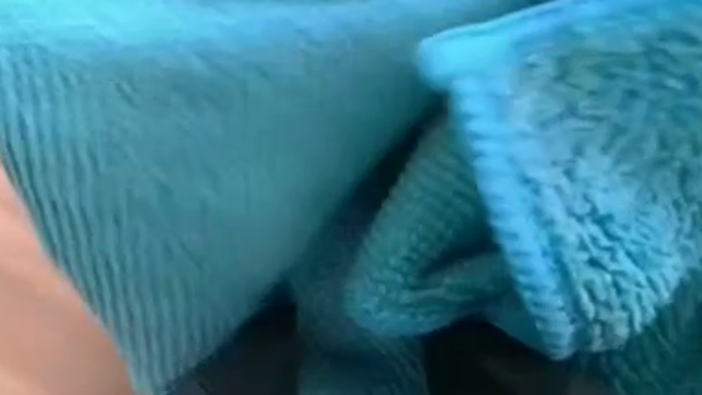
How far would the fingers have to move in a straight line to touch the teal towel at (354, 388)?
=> Distance is 0.6 in.
